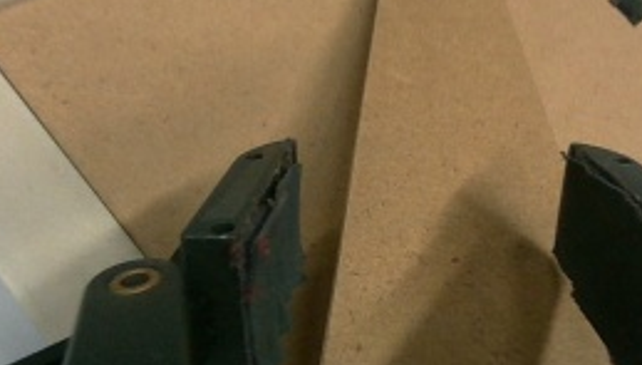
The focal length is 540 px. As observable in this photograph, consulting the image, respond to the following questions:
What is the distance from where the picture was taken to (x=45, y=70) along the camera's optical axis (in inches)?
5.41

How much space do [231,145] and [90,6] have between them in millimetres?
57

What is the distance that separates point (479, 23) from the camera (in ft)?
0.526

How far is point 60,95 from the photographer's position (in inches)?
5.35

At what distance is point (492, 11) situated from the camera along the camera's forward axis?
166 millimetres

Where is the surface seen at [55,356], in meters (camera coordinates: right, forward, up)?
(-0.032, 0.070, -0.021)

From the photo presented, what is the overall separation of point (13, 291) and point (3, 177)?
0.025 metres

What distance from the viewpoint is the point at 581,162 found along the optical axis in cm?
8.9

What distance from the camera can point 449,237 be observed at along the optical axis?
9.2 cm

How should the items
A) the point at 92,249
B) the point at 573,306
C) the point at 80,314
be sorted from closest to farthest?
the point at 80,314, the point at 573,306, the point at 92,249

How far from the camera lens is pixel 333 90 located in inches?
5.93

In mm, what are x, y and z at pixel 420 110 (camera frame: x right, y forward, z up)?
(22, 117, 16)

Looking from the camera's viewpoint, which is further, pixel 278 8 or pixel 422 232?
pixel 278 8

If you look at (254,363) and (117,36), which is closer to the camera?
(254,363)

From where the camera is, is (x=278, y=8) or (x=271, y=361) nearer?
(x=271, y=361)

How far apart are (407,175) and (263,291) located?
35 mm

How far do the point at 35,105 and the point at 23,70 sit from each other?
1.0cm

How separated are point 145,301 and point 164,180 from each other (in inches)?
2.76

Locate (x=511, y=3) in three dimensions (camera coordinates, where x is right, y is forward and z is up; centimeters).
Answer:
(6.8, 18.3, 6.4)

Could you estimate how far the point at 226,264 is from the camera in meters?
0.073

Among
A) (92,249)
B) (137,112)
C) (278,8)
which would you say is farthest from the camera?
(278,8)

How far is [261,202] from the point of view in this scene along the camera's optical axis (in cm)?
8.4

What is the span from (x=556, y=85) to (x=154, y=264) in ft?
0.480
